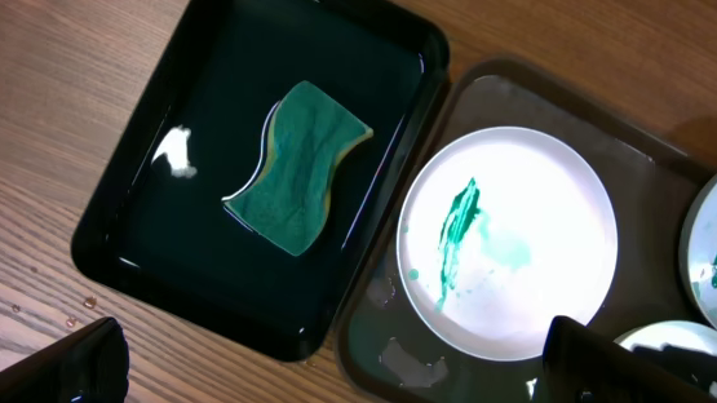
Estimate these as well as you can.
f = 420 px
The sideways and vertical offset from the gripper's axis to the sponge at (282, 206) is 0.038 meters to the left and 0.070 meters down.
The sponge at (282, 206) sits 0.212 meters from the gripper's fingertips.
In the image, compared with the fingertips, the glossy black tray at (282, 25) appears higher.
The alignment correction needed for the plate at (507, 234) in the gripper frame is 0.143 meters to the right and 0.113 meters down.
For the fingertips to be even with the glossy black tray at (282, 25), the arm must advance 0.290 meters.
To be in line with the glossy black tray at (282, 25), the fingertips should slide 0.043 meters to the left.
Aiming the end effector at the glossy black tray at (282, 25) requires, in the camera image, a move up.
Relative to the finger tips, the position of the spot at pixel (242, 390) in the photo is lower.
